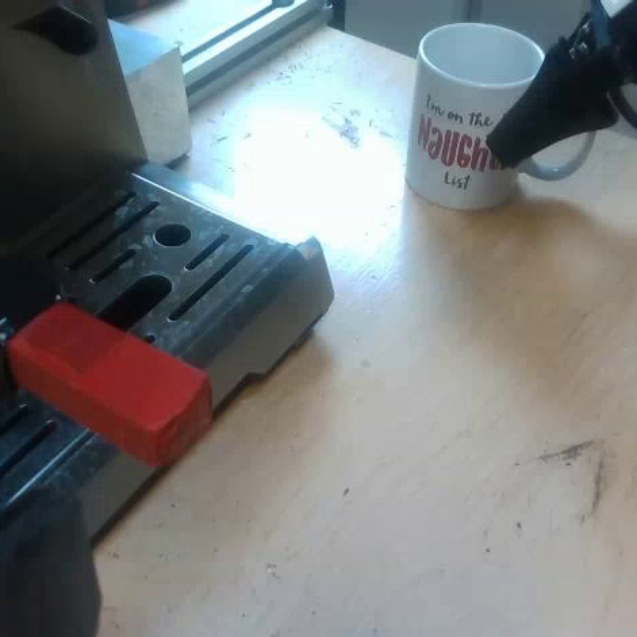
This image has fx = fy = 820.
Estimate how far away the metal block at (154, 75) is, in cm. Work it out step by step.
Real size: about 8.4 cm
Edges: (142, 30), (178, 160)
Size in pixels = sqrt((178 - 142)^2 + (160 - 30)^2) = 135 px
Depth = focal length * real size / size in pixels = 820 * 8.4 / 135 = 51.0 cm
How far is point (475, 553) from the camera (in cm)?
37.8
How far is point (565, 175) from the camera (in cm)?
57.6
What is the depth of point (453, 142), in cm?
52.2
